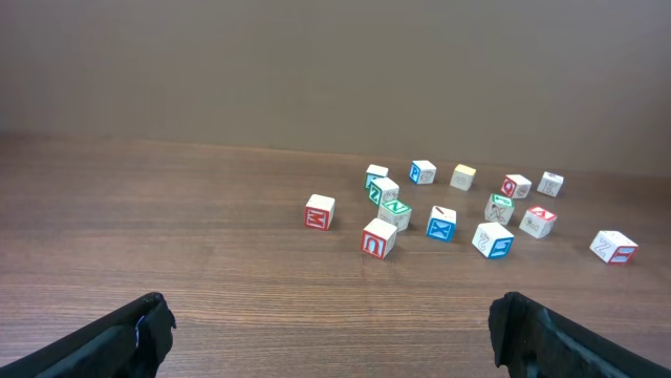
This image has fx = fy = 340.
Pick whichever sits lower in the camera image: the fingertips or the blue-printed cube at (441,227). the fingertips
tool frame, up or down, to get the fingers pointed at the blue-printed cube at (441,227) down
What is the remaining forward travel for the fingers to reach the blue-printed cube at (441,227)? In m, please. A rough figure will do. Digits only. 0.29
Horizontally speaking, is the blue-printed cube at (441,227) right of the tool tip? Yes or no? yes
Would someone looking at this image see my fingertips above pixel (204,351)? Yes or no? yes
